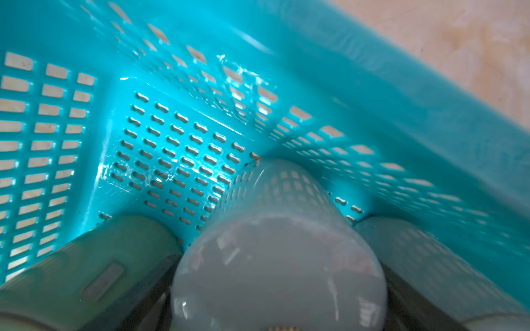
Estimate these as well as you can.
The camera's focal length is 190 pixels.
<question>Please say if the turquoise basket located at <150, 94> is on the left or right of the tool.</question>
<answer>left</answer>
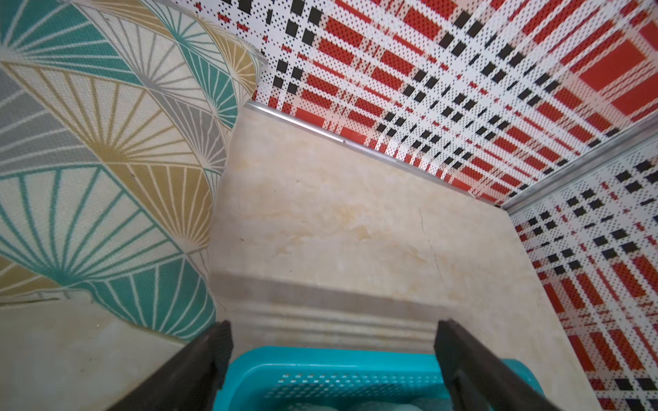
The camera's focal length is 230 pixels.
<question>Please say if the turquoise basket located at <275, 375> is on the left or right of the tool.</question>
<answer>left</answer>
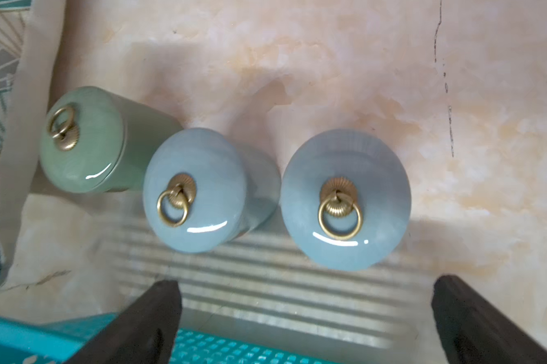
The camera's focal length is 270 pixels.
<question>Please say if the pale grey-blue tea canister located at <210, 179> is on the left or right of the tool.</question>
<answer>left</answer>
